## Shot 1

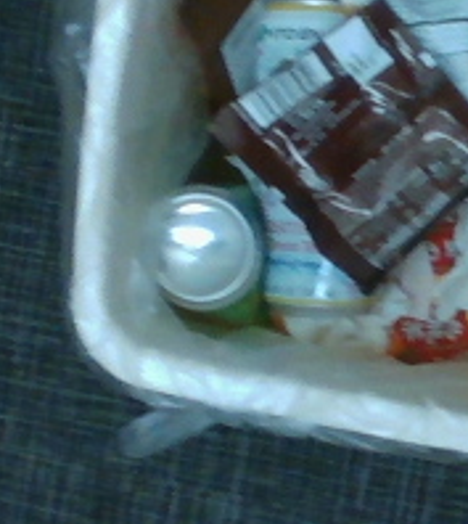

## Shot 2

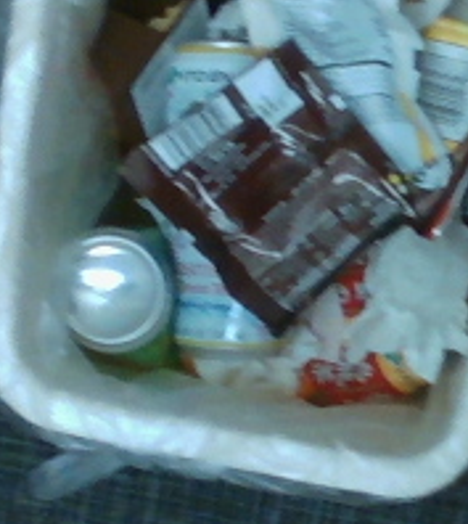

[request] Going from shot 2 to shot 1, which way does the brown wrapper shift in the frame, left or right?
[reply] Right
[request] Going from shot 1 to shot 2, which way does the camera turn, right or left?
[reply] Right
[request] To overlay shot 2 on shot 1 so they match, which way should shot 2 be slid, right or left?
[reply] Right
